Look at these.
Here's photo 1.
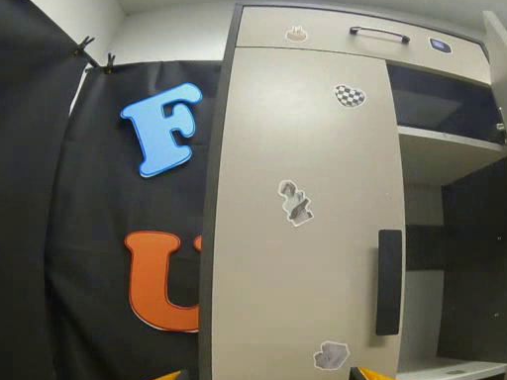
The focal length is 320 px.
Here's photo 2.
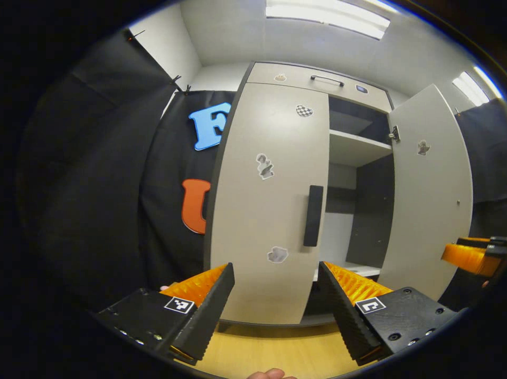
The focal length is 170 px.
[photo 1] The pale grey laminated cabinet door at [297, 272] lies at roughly 0.352 meters from the camera.
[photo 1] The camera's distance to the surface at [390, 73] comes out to 0.480 meters.
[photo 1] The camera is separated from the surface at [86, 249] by 0.807 meters.
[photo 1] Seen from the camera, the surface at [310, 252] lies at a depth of 0.358 meters.
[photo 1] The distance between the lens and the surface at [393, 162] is 0.388 meters.
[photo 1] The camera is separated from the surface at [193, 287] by 0.811 meters.
